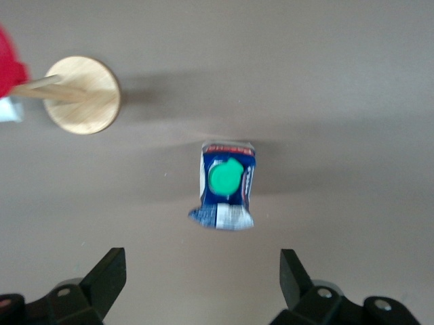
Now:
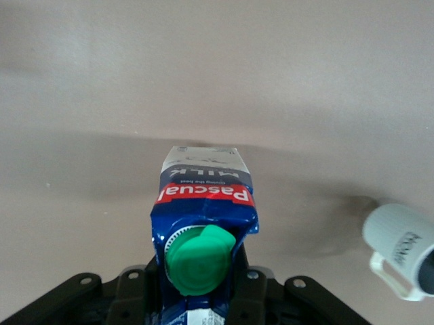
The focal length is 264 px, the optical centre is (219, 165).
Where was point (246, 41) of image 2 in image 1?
[365, 59]
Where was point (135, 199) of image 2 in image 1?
[292, 198]
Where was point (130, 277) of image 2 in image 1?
on the gripper
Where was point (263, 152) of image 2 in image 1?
[391, 142]
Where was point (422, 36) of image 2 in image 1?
out of view
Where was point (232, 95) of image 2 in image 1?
[360, 101]
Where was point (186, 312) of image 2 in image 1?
moved
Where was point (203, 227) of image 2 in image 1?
moved
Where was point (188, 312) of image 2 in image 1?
moved
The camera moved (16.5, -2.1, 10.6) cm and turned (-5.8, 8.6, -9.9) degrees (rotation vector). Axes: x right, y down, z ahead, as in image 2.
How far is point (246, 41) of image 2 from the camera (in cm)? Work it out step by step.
In image 1: (365, 59)
Lens distortion: small
Corrected for the turn = (365, 59) rotated by (5.8, -8.6, 9.9) degrees = (339, 59)
Disparity in x = 339 − 246 = 93 px
Pixels from centre = 339 − 219 = 120 px
Depth = (focal length × move right − pixels from centre × move ahead) / disparity = (264 × 16.5 − 120 × 10.6) / 93 = (4356 − 1272) / 93 = 3084 / 93 = 33.2 cm
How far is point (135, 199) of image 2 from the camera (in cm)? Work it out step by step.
In image 1: (292, 198)
Lens distortion: small
Corrected for the turn = (292, 198) rotated by (5.8, -8.6, 9.9) degrees = (246, 179)
Disparity in x = 246 − 135 = 111 px
Pixels from centre = 246 − 219 = 27 px
Depth = (focal length × move right − pixels from centre × move ahead) / disparity = (264 × 16.5 − 27 × 10.6) / 111 = (4356 − 286.2) / 111 = 4069.8 / 111 = 36.7 cm
